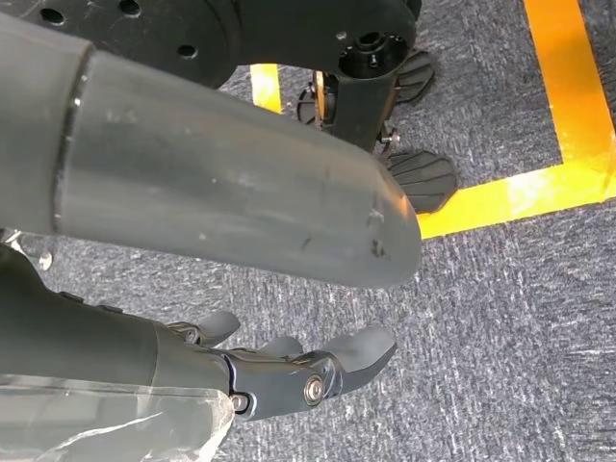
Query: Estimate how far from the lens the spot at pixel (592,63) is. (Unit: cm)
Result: 57.8 centimetres.
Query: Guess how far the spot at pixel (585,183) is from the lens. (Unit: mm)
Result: 556 millimetres.
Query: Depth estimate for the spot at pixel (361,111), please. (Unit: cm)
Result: 37.6 centimetres.
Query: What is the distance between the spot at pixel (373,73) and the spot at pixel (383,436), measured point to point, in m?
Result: 0.503 metres.
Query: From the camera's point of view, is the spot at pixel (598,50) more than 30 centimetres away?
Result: Yep.
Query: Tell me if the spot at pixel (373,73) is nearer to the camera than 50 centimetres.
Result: Yep.
